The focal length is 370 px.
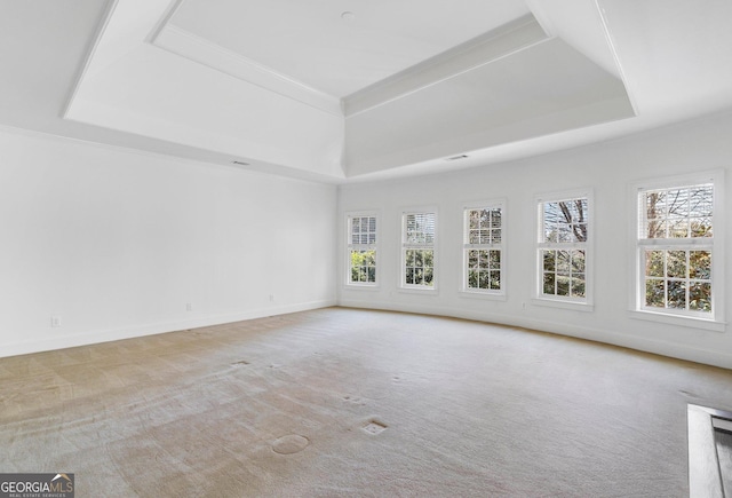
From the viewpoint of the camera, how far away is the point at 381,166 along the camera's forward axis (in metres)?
6.61

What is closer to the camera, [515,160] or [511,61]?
[511,61]

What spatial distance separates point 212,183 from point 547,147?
5.27 meters

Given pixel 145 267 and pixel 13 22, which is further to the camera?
pixel 145 267

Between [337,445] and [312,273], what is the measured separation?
554 cm

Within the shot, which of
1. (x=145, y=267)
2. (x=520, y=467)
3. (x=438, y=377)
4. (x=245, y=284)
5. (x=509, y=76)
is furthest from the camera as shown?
(x=245, y=284)

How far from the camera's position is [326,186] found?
26.4 feet

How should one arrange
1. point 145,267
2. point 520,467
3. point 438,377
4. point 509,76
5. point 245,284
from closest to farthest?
point 520,467, point 438,377, point 509,76, point 145,267, point 245,284

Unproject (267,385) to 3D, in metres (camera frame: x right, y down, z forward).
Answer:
(-0.93, 1.28, 3.46)

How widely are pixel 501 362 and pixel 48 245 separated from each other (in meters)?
5.71

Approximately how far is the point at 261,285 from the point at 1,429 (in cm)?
439

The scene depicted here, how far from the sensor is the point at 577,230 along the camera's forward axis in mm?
5500

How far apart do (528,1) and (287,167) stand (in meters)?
4.21

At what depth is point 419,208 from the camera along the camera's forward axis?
7.30m

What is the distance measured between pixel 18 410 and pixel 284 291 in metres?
4.52

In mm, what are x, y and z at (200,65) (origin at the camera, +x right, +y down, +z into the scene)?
(-1940, -2148, 4336)

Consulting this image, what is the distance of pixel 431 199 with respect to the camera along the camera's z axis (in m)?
7.15

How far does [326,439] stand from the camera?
2480mm

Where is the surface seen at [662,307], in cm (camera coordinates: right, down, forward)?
(372, 73, 462)

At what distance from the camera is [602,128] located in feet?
14.6

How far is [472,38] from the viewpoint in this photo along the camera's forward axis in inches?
163

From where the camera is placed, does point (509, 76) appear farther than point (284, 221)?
No

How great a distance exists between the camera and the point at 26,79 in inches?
127
